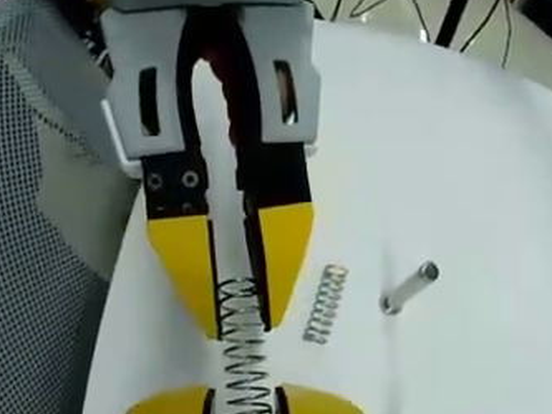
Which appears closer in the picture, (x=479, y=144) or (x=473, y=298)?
(x=473, y=298)

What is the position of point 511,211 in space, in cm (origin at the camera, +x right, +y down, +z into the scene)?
(23.2, -0.2, 28.9)

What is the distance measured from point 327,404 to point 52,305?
194mm

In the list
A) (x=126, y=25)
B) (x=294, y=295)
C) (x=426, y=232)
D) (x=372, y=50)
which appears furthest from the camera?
(x=372, y=50)

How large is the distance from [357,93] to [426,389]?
0.937 ft

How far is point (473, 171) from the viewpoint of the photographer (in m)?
0.31

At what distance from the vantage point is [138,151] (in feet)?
0.38

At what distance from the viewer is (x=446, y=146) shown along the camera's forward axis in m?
0.32

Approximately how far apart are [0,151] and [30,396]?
0.16m

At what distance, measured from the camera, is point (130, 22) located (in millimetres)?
109

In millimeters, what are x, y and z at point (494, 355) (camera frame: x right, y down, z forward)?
(168, 104, 209)

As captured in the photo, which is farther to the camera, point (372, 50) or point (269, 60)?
point (372, 50)

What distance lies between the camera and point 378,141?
0.32 m

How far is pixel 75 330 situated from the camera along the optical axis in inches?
8.23

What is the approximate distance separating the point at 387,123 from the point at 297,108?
0.756 feet

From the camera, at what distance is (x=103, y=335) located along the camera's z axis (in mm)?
197

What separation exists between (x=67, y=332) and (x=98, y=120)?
0.520 ft

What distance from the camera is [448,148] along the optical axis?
0.32 metres

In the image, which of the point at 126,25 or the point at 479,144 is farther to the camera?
the point at 479,144

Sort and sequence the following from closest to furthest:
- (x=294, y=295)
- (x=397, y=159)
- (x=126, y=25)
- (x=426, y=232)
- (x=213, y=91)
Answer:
(x=126, y=25), (x=294, y=295), (x=426, y=232), (x=397, y=159), (x=213, y=91)

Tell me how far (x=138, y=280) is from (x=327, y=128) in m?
0.21

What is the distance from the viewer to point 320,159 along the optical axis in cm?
29.4

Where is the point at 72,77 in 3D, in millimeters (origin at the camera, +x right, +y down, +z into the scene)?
(-139, -96, 205)
